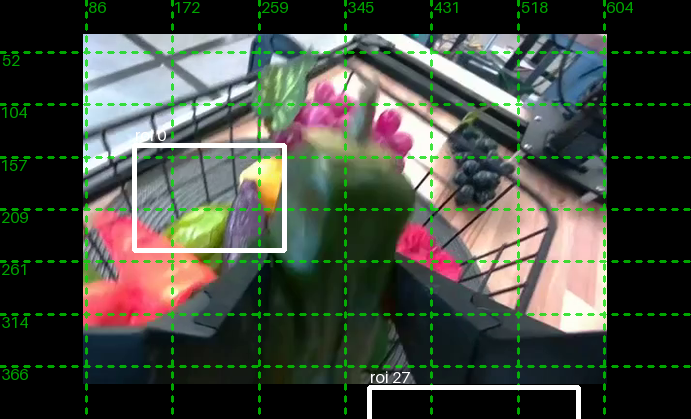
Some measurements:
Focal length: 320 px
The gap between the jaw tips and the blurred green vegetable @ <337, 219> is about 3.3 cm.
